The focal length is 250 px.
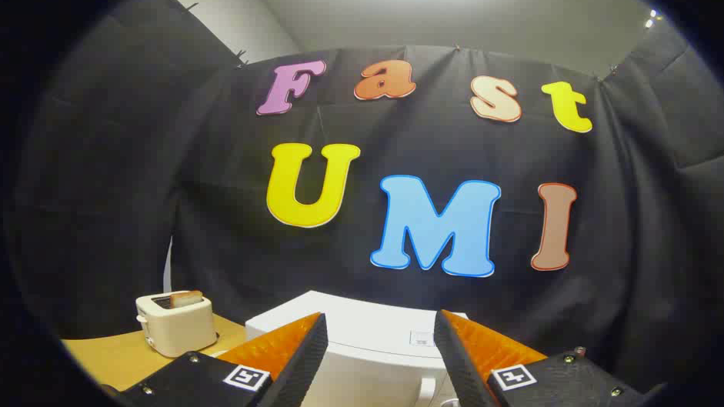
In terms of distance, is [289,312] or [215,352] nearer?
[289,312]

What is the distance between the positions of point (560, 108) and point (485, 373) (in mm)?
1007

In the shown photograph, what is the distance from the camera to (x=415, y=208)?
26.89 inches

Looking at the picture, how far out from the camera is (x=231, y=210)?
82.3 centimetres

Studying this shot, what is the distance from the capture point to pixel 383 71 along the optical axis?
0.853 m

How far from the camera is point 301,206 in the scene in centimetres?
77.0

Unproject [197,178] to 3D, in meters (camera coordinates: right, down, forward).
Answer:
(-0.684, -0.128, 0.881)

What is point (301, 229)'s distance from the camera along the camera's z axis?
75.4 centimetres

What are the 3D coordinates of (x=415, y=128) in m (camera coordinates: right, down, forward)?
(0.162, -0.271, 0.749)

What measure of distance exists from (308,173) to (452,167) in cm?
44.4

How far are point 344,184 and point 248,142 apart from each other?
46.0 cm

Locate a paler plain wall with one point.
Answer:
(225,5)

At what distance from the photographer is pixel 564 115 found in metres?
0.634

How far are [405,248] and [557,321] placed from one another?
558 mm

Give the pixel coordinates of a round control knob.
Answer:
(452, 406)

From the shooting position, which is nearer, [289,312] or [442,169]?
[289,312]

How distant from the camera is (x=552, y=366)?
2.09 inches

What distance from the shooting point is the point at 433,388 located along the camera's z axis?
0.250 metres

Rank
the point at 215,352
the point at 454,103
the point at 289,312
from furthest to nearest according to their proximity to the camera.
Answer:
1. the point at 454,103
2. the point at 215,352
3. the point at 289,312
